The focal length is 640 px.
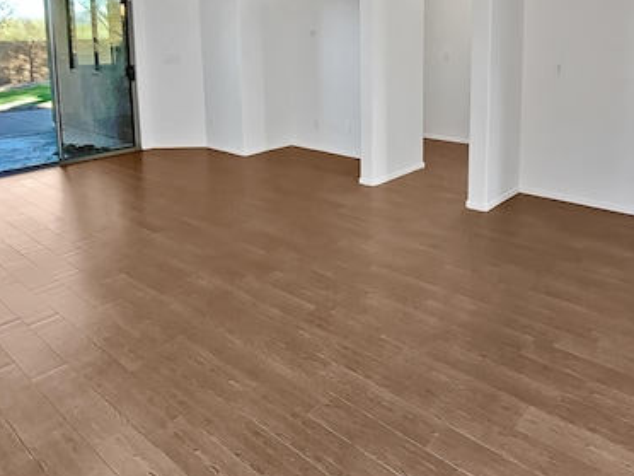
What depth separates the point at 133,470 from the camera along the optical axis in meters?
2.46

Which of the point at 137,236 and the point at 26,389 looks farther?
the point at 137,236

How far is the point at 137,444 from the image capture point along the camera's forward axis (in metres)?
2.61

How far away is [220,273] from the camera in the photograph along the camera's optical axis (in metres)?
4.30

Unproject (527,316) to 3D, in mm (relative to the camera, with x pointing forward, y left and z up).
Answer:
(3566, -1190, -439)

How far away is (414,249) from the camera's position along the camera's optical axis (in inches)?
183

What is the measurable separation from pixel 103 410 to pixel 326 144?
5.66 meters

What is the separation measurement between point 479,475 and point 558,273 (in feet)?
7.00

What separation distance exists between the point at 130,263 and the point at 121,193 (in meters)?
2.01

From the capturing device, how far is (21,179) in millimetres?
6970

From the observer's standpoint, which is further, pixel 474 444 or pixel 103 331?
pixel 103 331

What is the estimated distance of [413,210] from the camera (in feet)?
18.2

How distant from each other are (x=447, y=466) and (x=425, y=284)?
5.72 ft

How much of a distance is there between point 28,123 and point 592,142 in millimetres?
7876

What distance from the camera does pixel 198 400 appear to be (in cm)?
290

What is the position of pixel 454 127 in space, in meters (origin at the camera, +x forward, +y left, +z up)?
(8.62, -1.90, 1.53)

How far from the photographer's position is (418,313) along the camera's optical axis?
366 cm

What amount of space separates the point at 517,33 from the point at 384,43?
125 centimetres

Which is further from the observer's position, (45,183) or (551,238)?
(45,183)

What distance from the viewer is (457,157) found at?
7559 mm

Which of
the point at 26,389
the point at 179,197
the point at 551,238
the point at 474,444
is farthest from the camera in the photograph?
the point at 179,197

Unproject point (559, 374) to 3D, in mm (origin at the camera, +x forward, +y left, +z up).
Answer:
(2984, -1146, -639)

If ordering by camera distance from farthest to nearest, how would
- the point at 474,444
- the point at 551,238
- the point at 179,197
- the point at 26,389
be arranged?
1. the point at 179,197
2. the point at 551,238
3. the point at 26,389
4. the point at 474,444
